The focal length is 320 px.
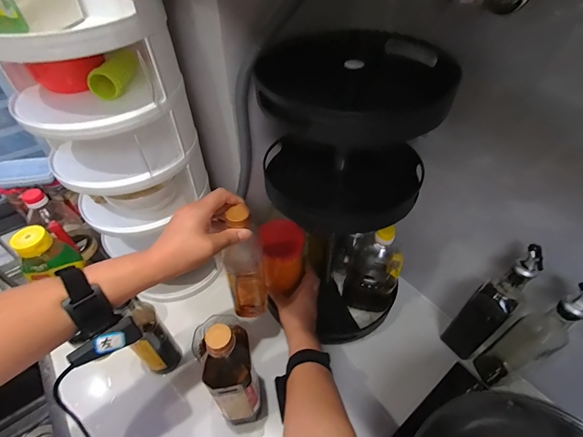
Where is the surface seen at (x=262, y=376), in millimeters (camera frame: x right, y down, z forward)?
(-56, 306, 610)

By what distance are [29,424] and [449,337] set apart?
3.069 ft

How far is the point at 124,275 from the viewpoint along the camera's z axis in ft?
1.162

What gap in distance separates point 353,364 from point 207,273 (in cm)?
37.8

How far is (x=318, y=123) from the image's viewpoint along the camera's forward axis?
33.1 cm

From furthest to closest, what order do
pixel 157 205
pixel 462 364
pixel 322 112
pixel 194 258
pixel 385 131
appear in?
pixel 462 364 → pixel 157 205 → pixel 385 131 → pixel 194 258 → pixel 322 112

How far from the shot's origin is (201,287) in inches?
28.74

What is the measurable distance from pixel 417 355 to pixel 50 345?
594mm

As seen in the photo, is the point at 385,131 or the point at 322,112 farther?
the point at 385,131

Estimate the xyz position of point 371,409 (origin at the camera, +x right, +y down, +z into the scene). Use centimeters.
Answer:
(14.5, 34.8, 57.1)

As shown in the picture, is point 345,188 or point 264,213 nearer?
point 345,188

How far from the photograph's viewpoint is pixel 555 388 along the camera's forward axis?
0.589 metres

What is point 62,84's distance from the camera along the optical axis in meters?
0.490

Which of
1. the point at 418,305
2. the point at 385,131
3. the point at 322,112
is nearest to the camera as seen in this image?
the point at 322,112

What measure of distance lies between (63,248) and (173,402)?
1.147ft

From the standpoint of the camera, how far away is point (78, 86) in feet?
1.617

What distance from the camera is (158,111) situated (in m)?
0.446

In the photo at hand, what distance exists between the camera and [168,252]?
37.6 centimetres

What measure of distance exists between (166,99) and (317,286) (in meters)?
0.413

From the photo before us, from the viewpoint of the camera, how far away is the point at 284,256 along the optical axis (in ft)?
1.850

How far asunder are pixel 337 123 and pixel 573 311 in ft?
1.345

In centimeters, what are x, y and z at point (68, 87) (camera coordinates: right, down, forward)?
(-34.7, -20.4, 49.4)

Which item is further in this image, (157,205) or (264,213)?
(264,213)
